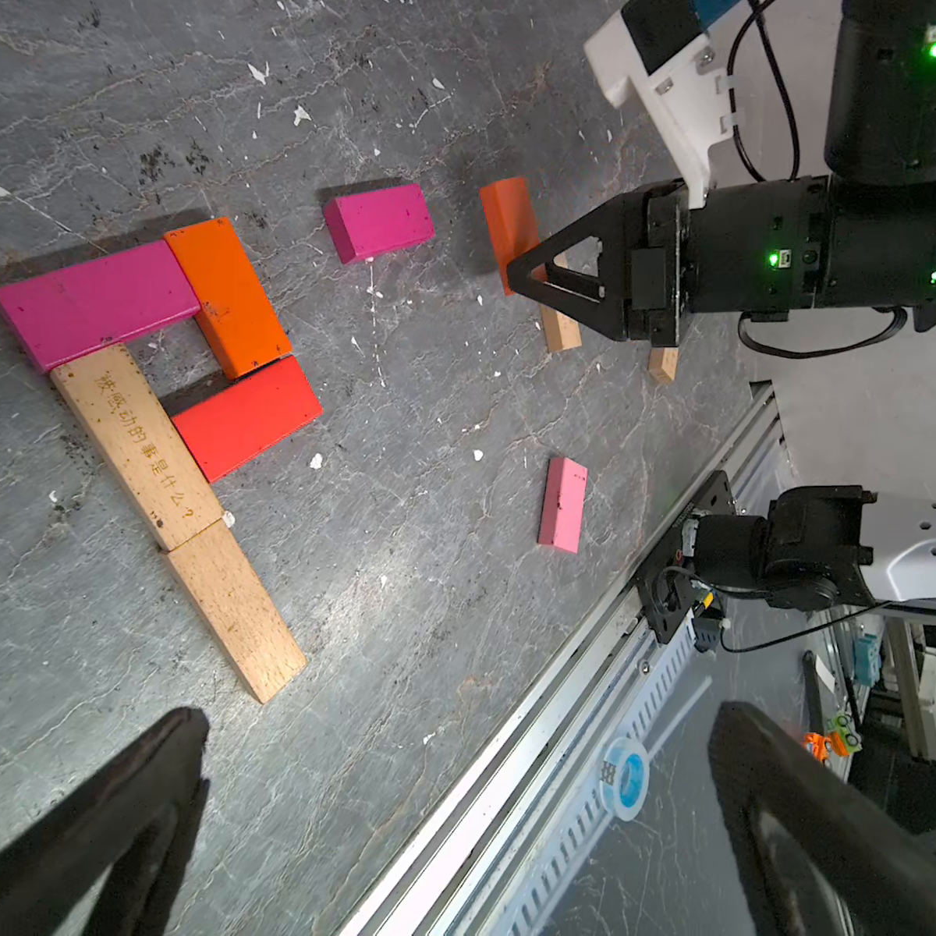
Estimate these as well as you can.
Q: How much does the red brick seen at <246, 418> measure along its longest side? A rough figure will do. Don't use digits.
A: fifty-seven millimetres
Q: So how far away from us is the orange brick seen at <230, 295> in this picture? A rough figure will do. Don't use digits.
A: two hundred twenty-three millimetres
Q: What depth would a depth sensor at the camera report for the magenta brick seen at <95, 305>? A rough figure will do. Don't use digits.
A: one hundred ninety-one millimetres
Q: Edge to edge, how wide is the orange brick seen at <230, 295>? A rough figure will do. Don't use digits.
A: twenty-seven millimetres
